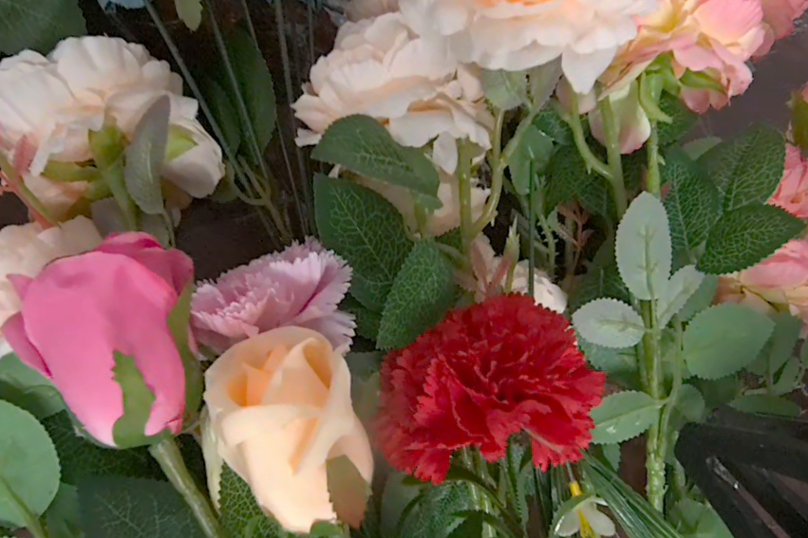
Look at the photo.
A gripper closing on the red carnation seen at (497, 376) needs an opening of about 7.0 cm.
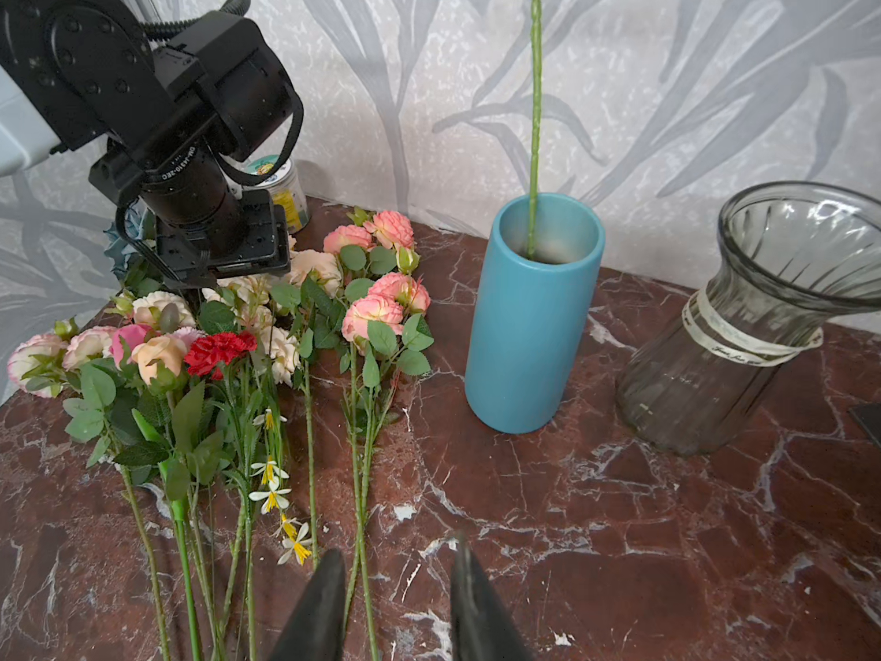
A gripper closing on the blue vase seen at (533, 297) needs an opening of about 8.0 cm.
